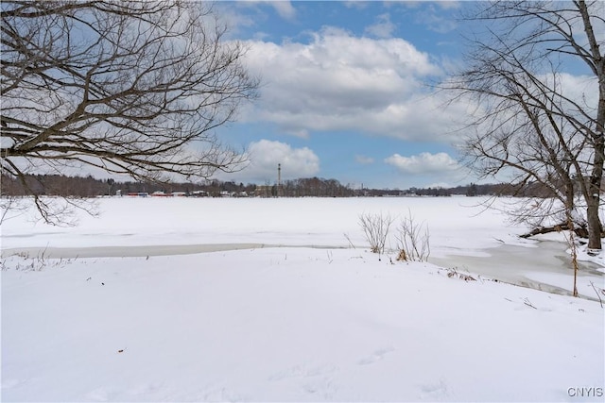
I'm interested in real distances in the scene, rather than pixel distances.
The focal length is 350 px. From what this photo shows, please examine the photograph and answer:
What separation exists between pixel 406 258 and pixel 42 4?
754cm

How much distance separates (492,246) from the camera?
1320cm

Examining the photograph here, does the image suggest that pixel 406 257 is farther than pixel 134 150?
Yes

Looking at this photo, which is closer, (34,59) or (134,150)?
(34,59)

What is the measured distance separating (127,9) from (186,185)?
3.43 metres

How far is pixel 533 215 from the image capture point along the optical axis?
1168 centimetres

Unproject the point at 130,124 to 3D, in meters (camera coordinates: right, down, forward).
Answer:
(-2.79, -1.26, 5.75)

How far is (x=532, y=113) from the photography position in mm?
8461

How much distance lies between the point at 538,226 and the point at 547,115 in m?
6.30

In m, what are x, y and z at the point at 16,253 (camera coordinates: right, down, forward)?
(-8.51, 1.55, 10.54)

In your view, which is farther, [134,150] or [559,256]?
[559,256]

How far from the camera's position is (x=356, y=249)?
1035 cm

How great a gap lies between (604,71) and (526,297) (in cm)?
686

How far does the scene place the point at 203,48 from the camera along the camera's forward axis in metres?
5.60

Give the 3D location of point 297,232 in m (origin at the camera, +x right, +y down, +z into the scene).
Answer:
(-0.25, 1.50, 17.00)

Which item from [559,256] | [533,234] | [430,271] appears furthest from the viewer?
[533,234]

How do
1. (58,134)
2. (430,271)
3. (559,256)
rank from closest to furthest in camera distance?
(58,134) < (430,271) < (559,256)

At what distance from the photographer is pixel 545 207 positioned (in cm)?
1199

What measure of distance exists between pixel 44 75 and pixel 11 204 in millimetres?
4843

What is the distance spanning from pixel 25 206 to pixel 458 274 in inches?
393

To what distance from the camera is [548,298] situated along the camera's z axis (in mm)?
4996

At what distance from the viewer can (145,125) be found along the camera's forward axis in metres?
5.73

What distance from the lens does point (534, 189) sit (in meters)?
12.6
